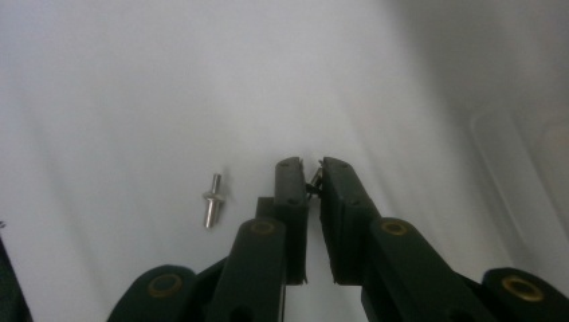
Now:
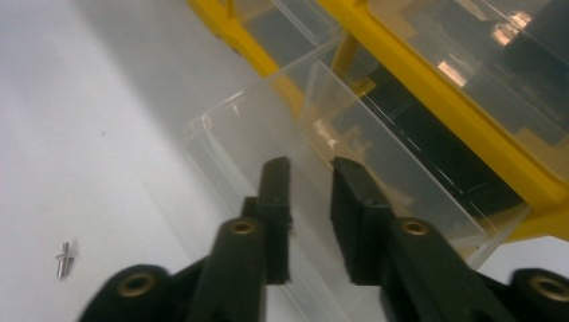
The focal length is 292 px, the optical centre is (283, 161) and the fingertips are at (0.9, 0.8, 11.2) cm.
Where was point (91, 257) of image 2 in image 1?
[245, 199]
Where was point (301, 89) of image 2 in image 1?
out of view
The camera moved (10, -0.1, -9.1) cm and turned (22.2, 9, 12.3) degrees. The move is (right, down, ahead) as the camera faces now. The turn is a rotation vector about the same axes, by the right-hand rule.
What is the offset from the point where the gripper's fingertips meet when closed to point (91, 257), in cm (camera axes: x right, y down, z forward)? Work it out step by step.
In image 1: (245, 199)
Lens distortion: small
Corrected for the turn = (245, 199) rotated by (-22.2, -9, -12.3) degrees = (212, 345)
Disparity in x = 212 - 91 = 121 px
Pixels from centre = 212 - 283 = -71 px
Depth = (focal length · move right - pixels from centre · move ahead) / disparity = (292 · 10 - (-71) · (-9.1)) / 121 = (2920 - 646.1) / 121 = 2273.9 / 121 = 18.8 cm
Right of the camera = (x - centre x) · depth / focal length = (91 - 283) · 18.8 / 292 = -12.4 cm
Down from the camera = (y - centre y) · depth / focal length = (257 - 161) · 18.8 / 292 = 6.2 cm
From the fingertips = (right, down, depth) - fingertips = (-12.4, 6.2, 18.8) - (0.9, 0.8, 11.2) = (-13.3, 5.4, 7.6) cm
Would the fingertips close on that exact spot? no
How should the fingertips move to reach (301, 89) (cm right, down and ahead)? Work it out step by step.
In image 1: out of view, so can't triangulate
Depth ≈ 15.8 cm
Right of the camera = (x - centre x) · depth / focal length = (301 - 283) · 15.8 / 292 = 1.0 cm
Down from the camera = (y - centre y) · depth / focal length = (89 - 161) · 15.8 / 292 = -3.9 cm
From the fingertips = (right, down, depth) - fingertips = (1.0, -3.9, 15.8) - (0.9, 0.8, 11.2) = (0.1, -4.7, 4.6) cm
Would the fingertips close on that exact spot? no
